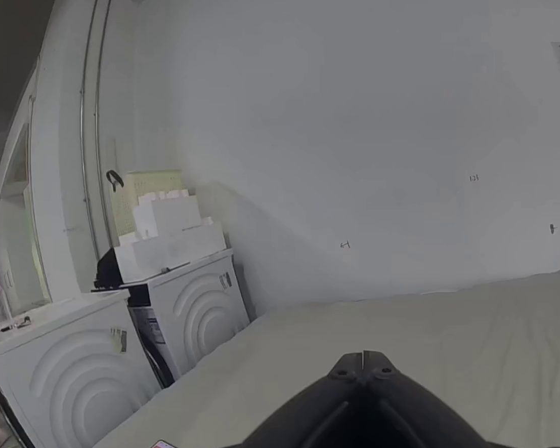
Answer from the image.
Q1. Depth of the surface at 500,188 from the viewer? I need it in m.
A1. 0.965

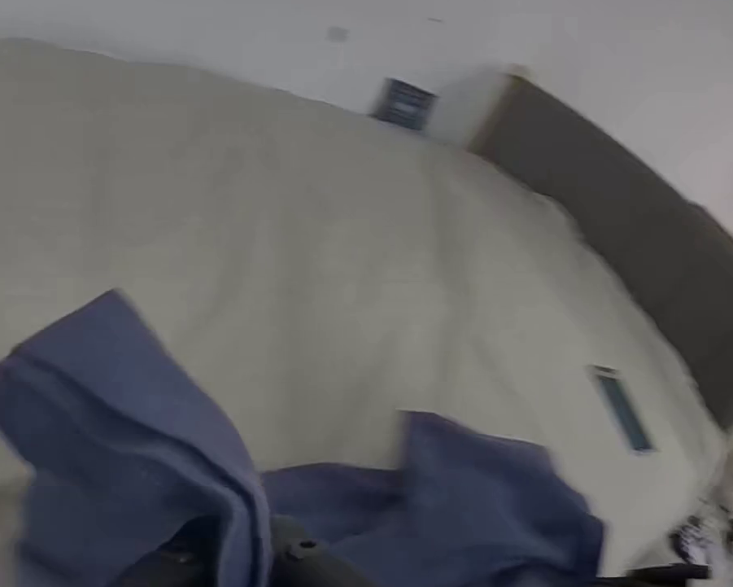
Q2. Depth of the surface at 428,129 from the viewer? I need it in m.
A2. 1.492

